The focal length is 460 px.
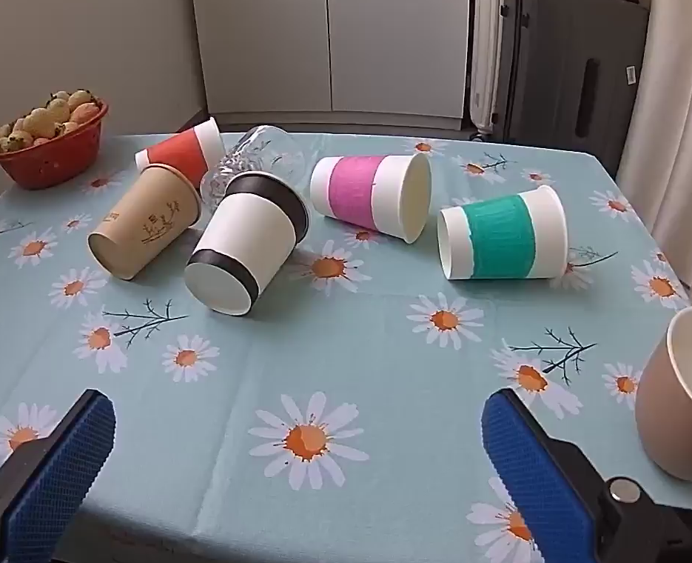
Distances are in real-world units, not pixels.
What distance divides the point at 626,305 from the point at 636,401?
0.374 feet

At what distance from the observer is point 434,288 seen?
349 millimetres

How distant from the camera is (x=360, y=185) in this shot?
1.206ft

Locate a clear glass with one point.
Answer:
(256, 160)

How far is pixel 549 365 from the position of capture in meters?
0.287

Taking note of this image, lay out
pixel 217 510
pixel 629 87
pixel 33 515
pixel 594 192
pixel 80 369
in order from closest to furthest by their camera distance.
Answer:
1. pixel 33 515
2. pixel 217 510
3. pixel 80 369
4. pixel 594 192
5. pixel 629 87

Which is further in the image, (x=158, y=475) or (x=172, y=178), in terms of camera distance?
(x=172, y=178)

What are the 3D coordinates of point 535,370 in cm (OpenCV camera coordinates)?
(12.9, 6.0, 28.5)

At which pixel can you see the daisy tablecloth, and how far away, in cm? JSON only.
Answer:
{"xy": [374, 371], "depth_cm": 28.8}

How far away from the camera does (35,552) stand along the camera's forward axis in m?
0.060

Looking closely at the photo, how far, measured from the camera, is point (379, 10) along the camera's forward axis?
1.384m

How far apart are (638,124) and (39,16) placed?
1.513m

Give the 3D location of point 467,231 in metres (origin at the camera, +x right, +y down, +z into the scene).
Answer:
(0.088, -0.035, 0.319)

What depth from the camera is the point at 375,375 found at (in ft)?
0.937

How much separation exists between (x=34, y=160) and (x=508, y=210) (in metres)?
0.518

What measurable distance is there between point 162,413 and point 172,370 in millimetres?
35

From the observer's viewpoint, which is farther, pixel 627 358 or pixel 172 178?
pixel 172 178

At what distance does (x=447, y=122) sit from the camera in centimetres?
163.8

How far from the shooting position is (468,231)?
31.9 cm
